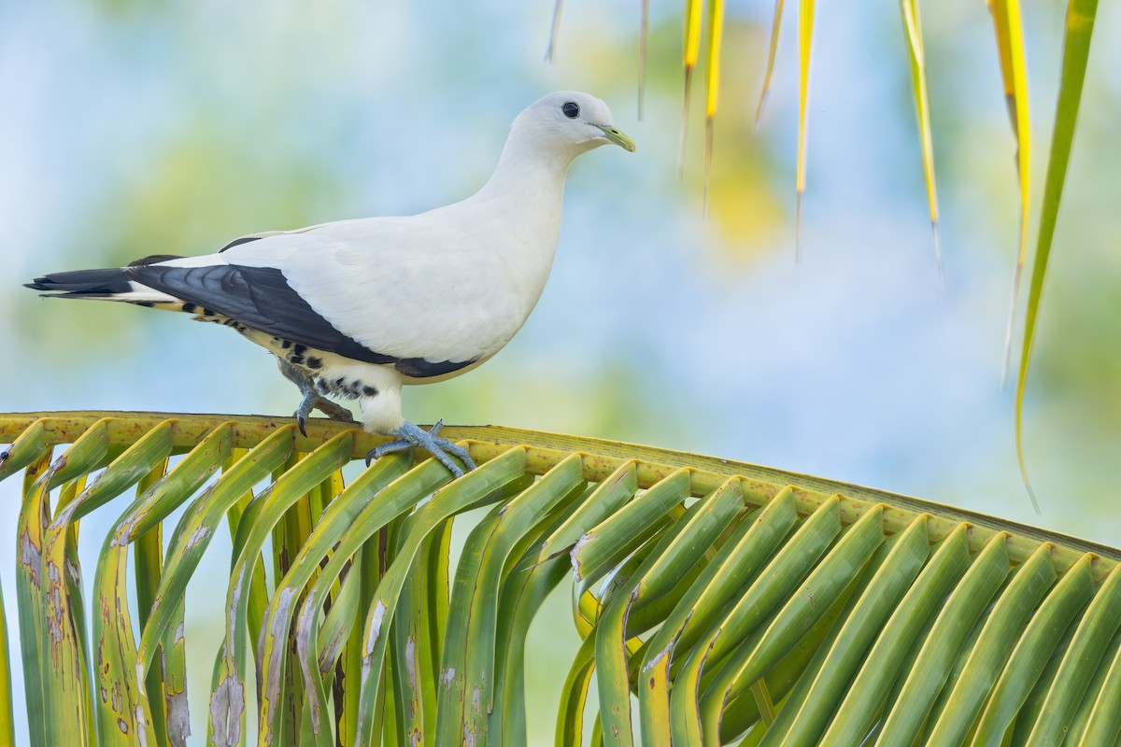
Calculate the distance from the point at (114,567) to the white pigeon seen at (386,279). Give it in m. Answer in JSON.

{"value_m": 0.250}

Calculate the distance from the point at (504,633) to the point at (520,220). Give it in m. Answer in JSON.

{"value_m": 0.325}

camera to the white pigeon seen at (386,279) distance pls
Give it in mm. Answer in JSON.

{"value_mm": 927}

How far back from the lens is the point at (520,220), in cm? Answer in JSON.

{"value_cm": 98.6}

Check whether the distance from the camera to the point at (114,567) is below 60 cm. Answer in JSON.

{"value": false}

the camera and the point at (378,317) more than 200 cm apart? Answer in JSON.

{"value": false}

